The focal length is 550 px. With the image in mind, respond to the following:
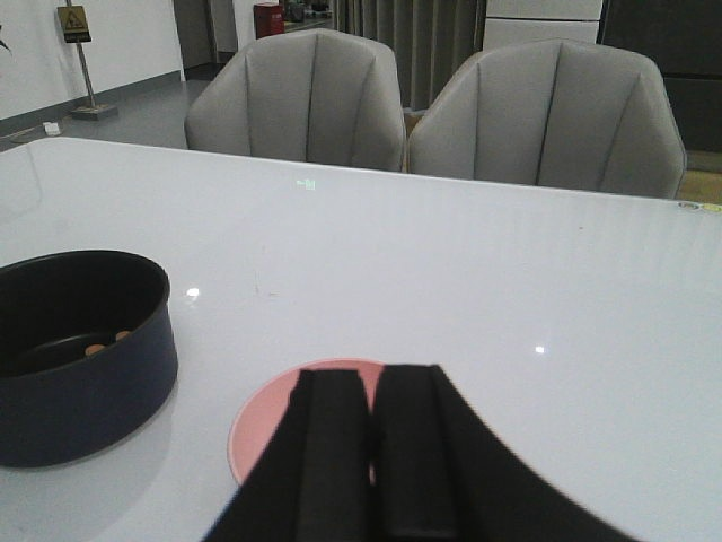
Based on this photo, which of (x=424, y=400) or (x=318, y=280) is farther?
(x=318, y=280)

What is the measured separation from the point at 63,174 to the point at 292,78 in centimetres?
52.4

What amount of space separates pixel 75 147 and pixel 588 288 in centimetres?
92.6

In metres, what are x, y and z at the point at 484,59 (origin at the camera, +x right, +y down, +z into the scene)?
(0.250, -0.391, 1.100)

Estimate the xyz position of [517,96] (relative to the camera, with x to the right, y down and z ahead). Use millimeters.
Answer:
(311, -315, 1090)

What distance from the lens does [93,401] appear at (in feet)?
1.228

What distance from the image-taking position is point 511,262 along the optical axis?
64.4 cm

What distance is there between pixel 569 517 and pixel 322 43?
1.247 meters

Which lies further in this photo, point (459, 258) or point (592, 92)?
point (592, 92)

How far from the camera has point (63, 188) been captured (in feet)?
2.824

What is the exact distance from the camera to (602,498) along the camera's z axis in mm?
366

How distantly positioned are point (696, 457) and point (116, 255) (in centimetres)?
48.2

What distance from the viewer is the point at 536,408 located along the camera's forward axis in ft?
1.439

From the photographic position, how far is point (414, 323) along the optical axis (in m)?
0.540

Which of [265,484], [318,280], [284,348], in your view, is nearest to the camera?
[265,484]

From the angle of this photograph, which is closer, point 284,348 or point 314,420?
point 314,420

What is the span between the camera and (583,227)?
72.2 cm

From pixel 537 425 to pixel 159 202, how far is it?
60.9cm

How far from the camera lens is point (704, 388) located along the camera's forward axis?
1.498 ft

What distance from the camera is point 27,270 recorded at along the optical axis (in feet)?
1.558

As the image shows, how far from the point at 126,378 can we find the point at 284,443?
0.333m

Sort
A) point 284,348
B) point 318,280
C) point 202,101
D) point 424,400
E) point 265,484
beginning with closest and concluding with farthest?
point 265,484
point 424,400
point 284,348
point 318,280
point 202,101

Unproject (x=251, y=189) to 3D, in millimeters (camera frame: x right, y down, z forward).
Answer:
(-164, -106, 854)
